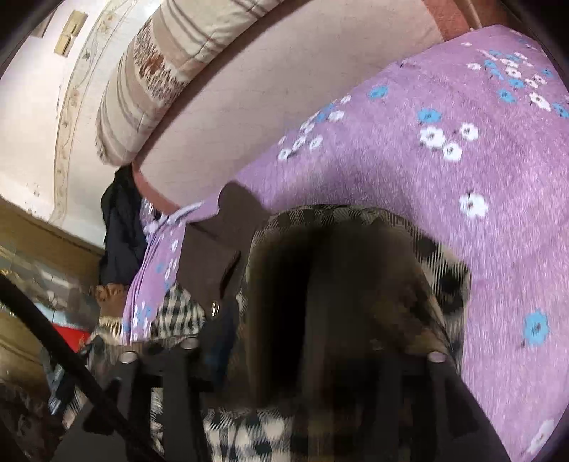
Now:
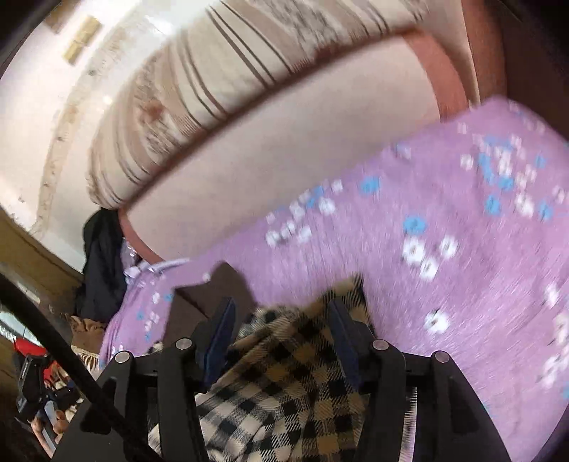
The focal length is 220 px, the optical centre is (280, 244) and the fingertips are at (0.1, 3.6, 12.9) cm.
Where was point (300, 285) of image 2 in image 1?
[315, 186]
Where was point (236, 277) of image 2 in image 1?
[249, 197]
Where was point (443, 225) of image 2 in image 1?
[459, 113]
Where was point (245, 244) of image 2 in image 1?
[257, 167]
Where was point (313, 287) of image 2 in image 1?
[328, 185]
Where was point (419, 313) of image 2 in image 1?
[450, 197]
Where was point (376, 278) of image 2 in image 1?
[396, 165]
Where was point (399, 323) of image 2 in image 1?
[430, 208]
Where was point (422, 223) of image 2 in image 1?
[436, 113]
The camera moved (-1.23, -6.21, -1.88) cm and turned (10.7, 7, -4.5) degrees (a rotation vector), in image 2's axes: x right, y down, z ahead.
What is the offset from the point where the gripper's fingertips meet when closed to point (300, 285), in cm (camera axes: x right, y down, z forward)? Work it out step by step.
In image 1: (315, 186)
Lens distortion: small
With the camera's turn undone = (315, 186) rotated by (-10.7, -7, 4.5) degrees = (290, 231)
Disparity in y = 231 - 285 = -54 px
Pixels from centre = 231 - 244 = -13 px
Depth = (focal length * move down - pixels from centre * move ahead) / disparity = (220 * (-6.21) - (-13) * (-1.88)) / (-54) = (-1366.2 - 24.44) / (-54) = -1390.64 / (-54) = 25.8 cm
Right of the camera = (x - centre x) * depth / focal length = (300 - 280) * 25.8 / 220 = 2.3 cm
Down from the camera = (y - centre y) * depth / focal length = (285 - 244) * 25.8 / 220 = 4.8 cm
Offset = (right, down, depth) - fingertips = (2.3, 4.8, 25.8) - (0.1, 3.6, 12.9) = (2.2, 1.2, 12.9) cm
Would the fingertips close on that exact spot? no
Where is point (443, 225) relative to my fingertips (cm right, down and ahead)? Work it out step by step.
In image 1: (459, 113)
Lens distortion: too large to triangulate
Depth ≈ 18.1 cm
Right of the camera ≈ 16.9 cm
Down from the camera ≈ -2.0 cm
Offset = (right, down, depth) - fingertips = (16.9, -2.0, 18.1) - (0.1, 3.6, 12.9) = (16.8, -5.6, 5.2) cm
Would the fingertips close on that exact spot? no
